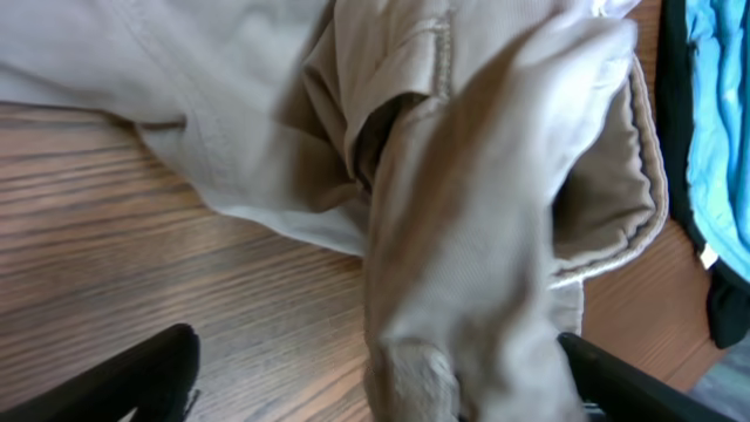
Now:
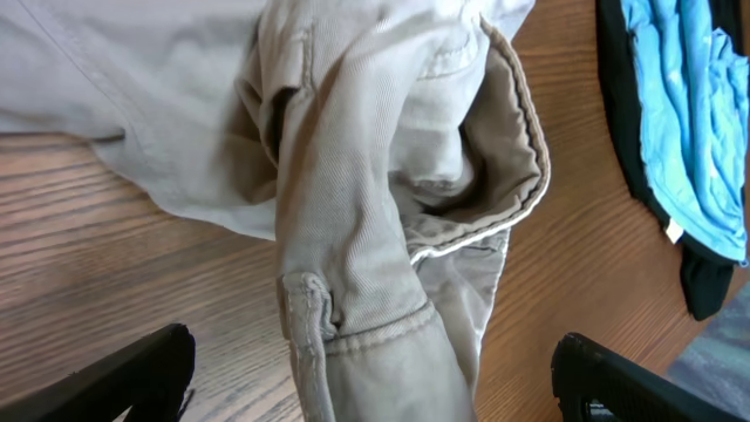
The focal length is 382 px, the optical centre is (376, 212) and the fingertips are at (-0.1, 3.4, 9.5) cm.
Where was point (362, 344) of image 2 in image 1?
out of view
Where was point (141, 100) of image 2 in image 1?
[202, 82]
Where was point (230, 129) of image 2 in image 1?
[284, 118]
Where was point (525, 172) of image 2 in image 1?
[633, 203]
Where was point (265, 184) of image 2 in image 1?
[331, 190]
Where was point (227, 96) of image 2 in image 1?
[285, 79]
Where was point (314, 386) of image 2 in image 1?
out of view
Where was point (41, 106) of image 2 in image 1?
[93, 81]
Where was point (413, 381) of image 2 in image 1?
out of view
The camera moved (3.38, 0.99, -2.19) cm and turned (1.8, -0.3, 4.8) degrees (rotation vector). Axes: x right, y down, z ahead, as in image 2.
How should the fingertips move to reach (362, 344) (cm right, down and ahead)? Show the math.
Same point in image 1: out of view, so can't triangulate
Depth ≈ 9.6 cm
Right of the camera = (x - centre x) * depth / focal length = (362 - 376) * 9.6 / 382 = -0.4 cm
Down from the camera = (y - centre y) * depth / focal length = (344 - 212) * 9.6 / 382 = 3.3 cm
Offset = (right, down, depth) - fingertips = (-0.4, 3.3, 9.6) - (-0.1, 3.4, 9.5) = (-0.3, -0.1, 0.1) cm
If I closed now, would that point be between the fingertips? yes
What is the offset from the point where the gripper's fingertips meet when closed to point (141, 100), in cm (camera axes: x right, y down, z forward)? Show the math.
Same point in image 1: (202, 82)
Lens distortion: small
Without the rotation = (202, 82) rotated by (-1.8, 0.3, -4.8) degrees = (196, 110)
Disparity in x = 196 - 141 = 55 px
Pixels from centre = 196 - 376 = -180 px
Depth = (focal length * move right - pixels from centre * move ahead) / disparity = (382 * 3.38 - (-180) * (-2.19)) / 55 = (1291.16 - 394.2) / 55 = 896.96 / 55 = 16.3 cm
Right of the camera ≈ -10.2 cm
Down from the camera ≈ -4.9 cm
Offset = (right, down, depth) - fingertips = (-10.2, -4.9, 16.3) - (-0.1, 3.4, 9.5) = (-10.1, -8.3, 6.8) cm
If I closed now, would that point be between the fingertips? no
